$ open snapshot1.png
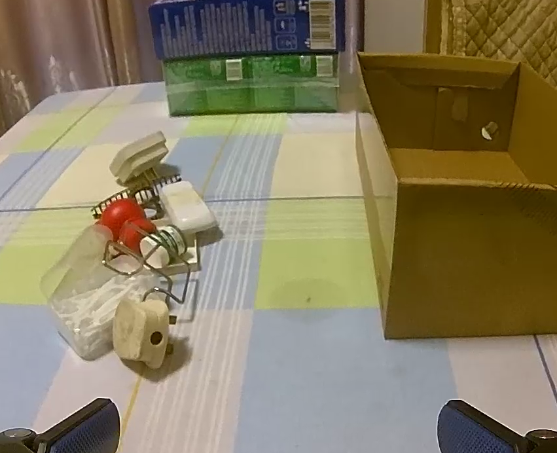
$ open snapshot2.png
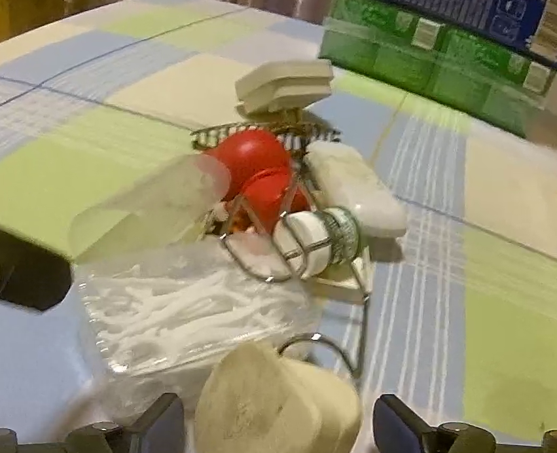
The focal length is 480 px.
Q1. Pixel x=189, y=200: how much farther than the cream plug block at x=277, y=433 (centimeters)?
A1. 11.3

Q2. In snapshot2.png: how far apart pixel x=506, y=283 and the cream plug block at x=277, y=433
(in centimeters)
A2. 21.5

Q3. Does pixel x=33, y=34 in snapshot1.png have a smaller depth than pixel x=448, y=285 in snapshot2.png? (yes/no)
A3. No

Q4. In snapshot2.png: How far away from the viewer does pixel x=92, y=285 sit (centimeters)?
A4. 17.2

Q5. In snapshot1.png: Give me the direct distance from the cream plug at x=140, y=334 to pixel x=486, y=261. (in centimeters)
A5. 23.7

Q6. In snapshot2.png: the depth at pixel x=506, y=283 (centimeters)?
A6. 27.6

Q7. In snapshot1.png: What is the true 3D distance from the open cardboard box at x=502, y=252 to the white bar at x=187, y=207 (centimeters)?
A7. 30.1

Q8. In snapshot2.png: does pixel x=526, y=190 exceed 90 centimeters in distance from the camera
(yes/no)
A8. No

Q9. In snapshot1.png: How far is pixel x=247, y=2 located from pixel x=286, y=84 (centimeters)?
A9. 13.6

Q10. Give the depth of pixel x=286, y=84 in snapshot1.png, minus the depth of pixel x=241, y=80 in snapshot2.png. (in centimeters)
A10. 33.2

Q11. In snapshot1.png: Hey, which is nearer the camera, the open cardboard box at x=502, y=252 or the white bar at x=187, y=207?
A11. open cardboard box

